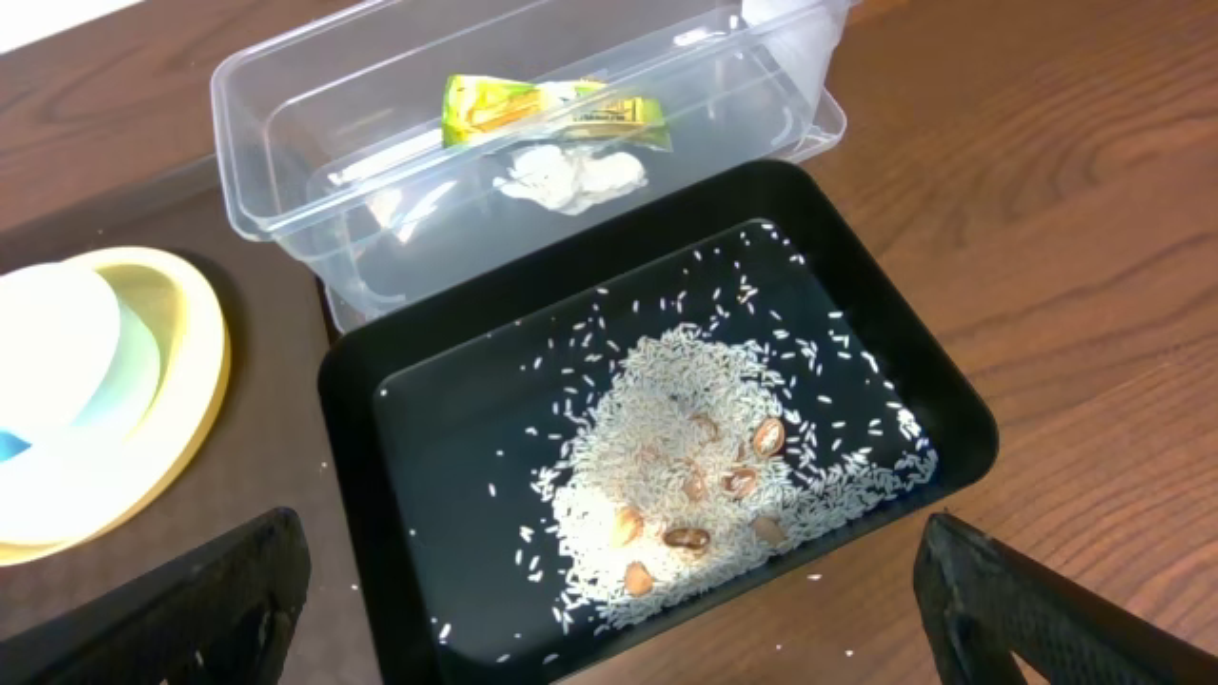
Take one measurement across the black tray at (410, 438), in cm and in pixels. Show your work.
Physical span ≈ 27.1 cm
Edges: (356, 553), (905, 302)
Span in pixels = √((905 - 356)² + (553 - 302)²) = 604 px
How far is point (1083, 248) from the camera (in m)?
0.32
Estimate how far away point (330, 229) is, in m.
0.28
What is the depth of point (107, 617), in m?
0.06
